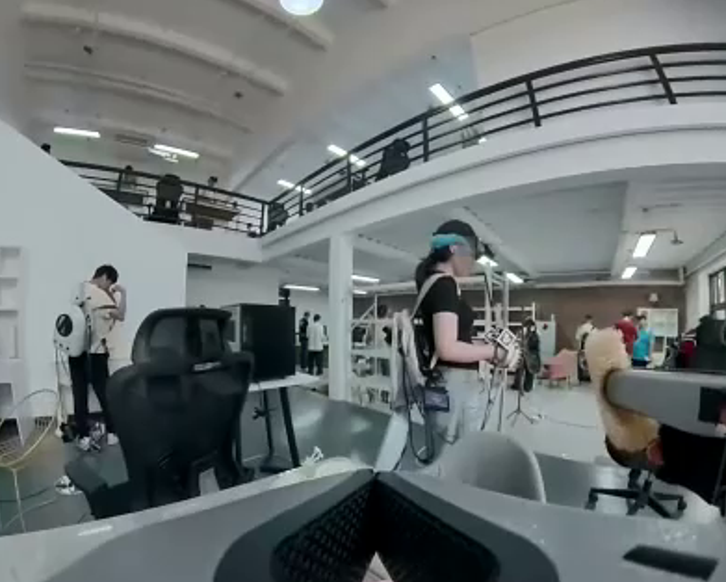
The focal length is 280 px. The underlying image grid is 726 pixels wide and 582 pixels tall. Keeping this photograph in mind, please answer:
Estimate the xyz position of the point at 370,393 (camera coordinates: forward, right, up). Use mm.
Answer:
(3712, 96, -1420)

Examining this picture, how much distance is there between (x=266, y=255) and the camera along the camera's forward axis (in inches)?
207.58

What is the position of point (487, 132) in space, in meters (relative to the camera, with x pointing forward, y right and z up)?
(2.621, 1.252, 1.672)

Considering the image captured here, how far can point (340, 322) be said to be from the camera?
370.2 cm

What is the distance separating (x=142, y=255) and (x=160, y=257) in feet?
0.698

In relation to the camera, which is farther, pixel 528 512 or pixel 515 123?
pixel 515 123

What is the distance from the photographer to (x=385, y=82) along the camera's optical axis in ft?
12.376

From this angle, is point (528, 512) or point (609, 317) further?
point (609, 317)

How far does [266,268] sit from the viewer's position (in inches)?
231.05

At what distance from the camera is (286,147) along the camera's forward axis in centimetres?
520.0

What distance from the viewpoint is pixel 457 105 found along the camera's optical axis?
112.37 inches

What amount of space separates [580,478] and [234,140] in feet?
24.968

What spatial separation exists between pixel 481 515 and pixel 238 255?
5.543 meters

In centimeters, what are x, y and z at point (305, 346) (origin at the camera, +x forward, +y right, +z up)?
(604.8, -128.6, -121.6)

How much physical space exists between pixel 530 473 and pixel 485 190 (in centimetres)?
244.9

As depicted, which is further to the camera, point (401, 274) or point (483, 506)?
point (401, 274)

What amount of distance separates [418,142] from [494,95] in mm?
1020

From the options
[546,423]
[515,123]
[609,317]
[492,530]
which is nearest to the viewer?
[492,530]

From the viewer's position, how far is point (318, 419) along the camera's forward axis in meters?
2.913

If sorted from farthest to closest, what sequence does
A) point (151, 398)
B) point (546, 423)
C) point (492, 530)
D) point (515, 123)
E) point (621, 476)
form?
point (546, 423), point (515, 123), point (621, 476), point (151, 398), point (492, 530)

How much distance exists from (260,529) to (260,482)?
694 millimetres

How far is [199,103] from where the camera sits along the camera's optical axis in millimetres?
4541

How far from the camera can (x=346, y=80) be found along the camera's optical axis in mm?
3953
